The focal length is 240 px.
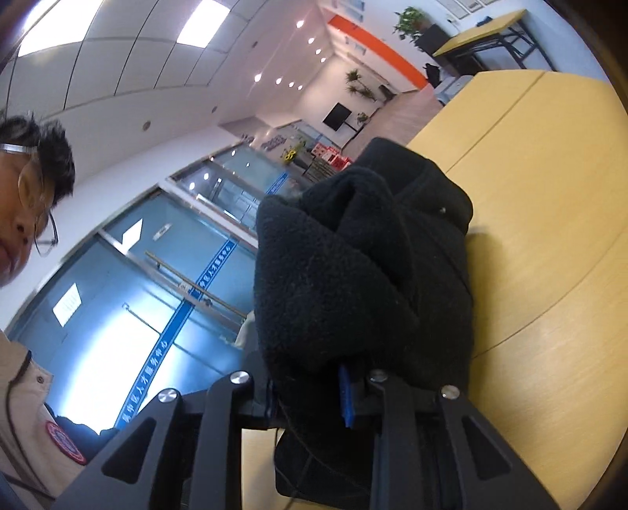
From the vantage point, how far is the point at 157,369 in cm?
144.4

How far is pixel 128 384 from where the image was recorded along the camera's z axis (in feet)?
4.047

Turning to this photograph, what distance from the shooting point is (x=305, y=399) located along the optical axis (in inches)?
3.42

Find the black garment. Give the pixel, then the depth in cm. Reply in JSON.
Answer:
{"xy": [361, 267], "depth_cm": 8.8}

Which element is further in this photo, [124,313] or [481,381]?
[124,313]

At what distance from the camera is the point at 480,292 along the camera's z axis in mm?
265

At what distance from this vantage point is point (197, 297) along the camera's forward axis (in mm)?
1993

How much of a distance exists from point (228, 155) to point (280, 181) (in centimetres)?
104.1

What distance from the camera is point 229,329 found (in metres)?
2.016

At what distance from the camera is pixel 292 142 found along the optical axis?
5.320 m

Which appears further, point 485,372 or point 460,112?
point 460,112

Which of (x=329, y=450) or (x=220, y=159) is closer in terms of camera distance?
(x=329, y=450)

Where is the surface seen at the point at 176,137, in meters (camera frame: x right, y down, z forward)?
(-2.099, -2.132, 3.109)

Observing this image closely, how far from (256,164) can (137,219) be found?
2.549 m

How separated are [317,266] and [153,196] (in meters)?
2.954

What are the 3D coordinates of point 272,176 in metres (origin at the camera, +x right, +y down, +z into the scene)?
(-0.563, -1.634, 4.063)

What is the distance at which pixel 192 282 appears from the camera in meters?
2.041

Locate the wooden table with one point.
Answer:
(550, 255)

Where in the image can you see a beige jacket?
(23, 423)

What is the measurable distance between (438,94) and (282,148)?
12.723 feet
